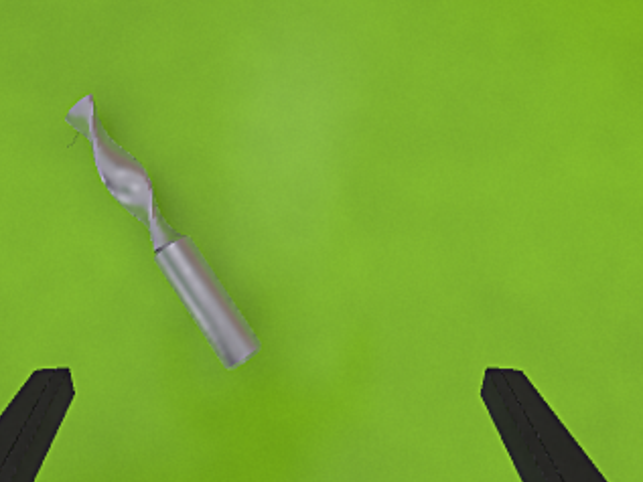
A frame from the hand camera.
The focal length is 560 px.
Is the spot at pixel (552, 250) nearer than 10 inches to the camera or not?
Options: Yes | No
Yes
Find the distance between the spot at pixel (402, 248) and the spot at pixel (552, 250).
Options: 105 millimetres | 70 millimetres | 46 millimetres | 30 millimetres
46 millimetres
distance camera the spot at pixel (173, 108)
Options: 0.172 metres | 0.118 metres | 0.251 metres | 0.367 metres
0.172 metres
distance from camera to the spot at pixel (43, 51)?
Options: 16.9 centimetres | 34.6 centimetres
16.9 centimetres
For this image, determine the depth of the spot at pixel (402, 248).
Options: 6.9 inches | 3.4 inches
6.9 inches
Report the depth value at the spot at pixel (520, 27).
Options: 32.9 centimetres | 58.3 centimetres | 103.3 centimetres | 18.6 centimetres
18.6 centimetres
